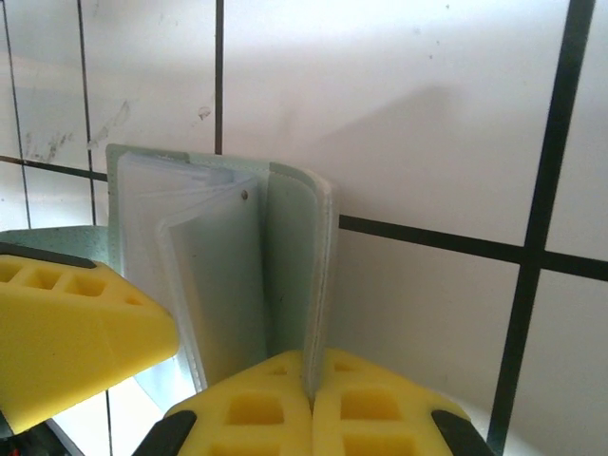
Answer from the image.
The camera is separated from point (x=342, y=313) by 110 millimeters.
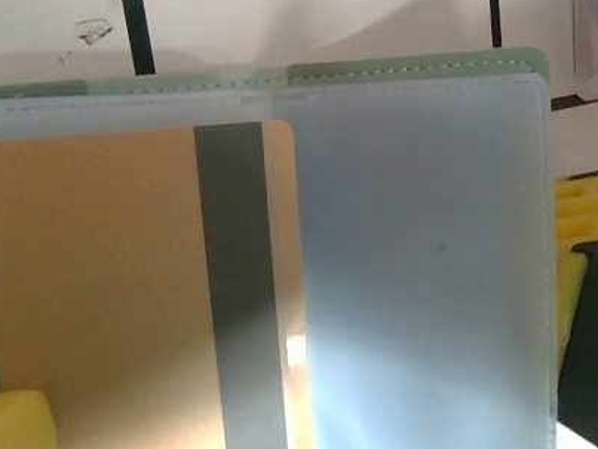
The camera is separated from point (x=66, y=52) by 105 millimeters.
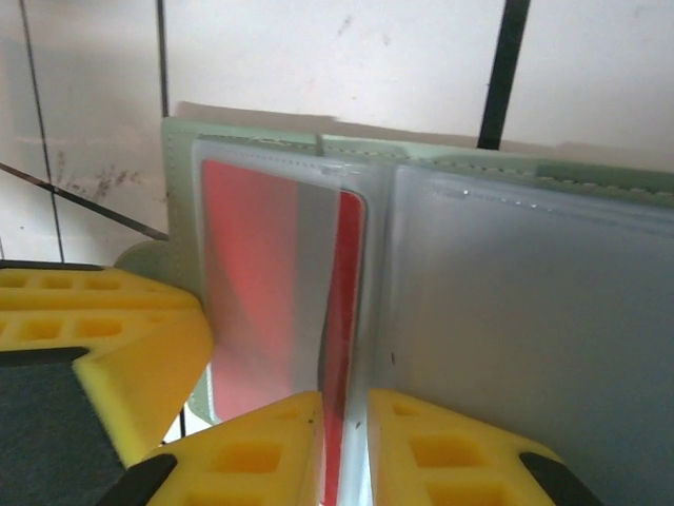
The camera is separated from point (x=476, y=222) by 72 millimeters.
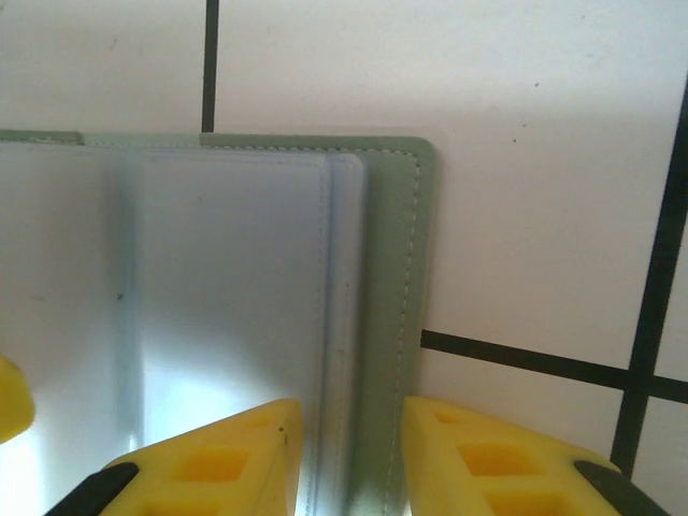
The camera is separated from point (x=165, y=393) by 110 millimeters.
